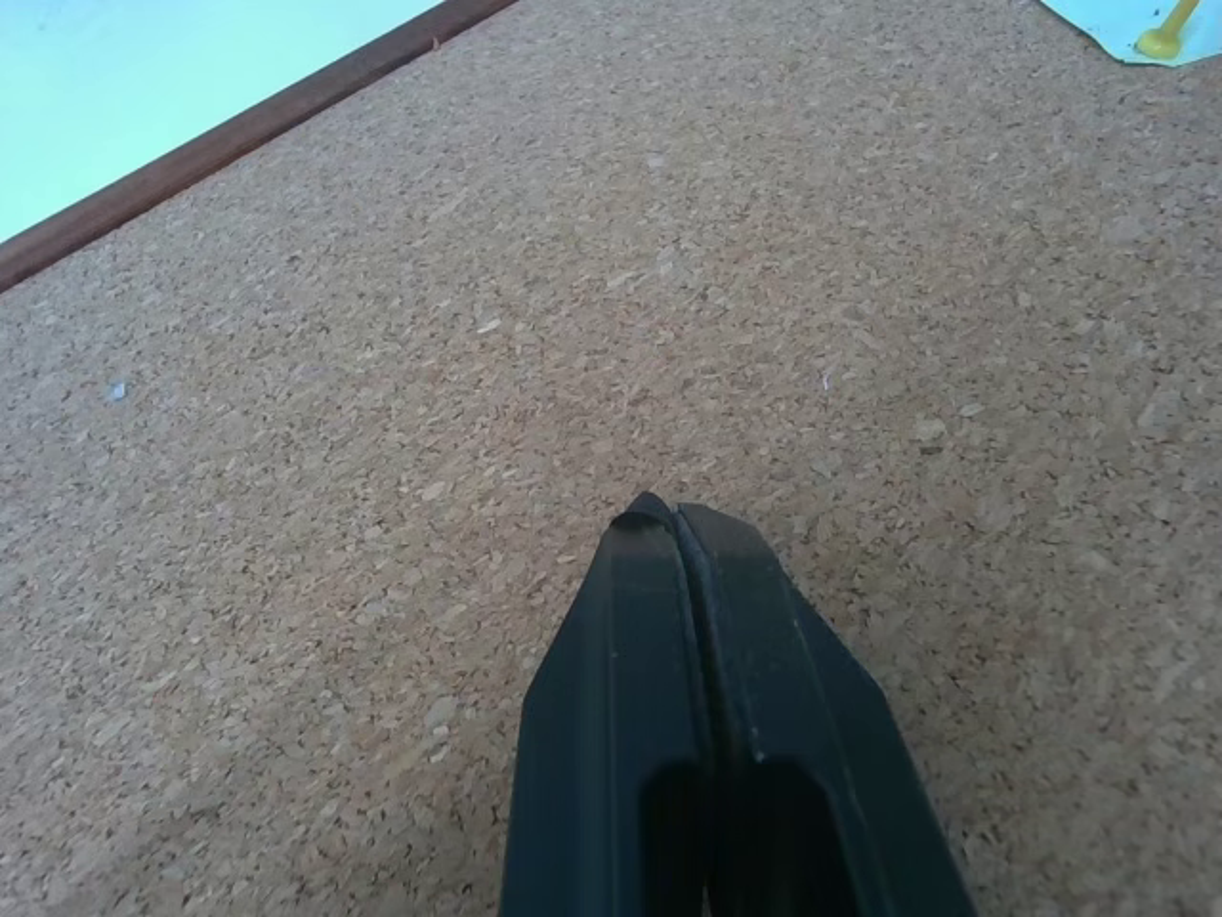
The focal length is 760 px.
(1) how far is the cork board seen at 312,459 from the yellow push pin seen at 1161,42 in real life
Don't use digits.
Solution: Eighteen centimetres.
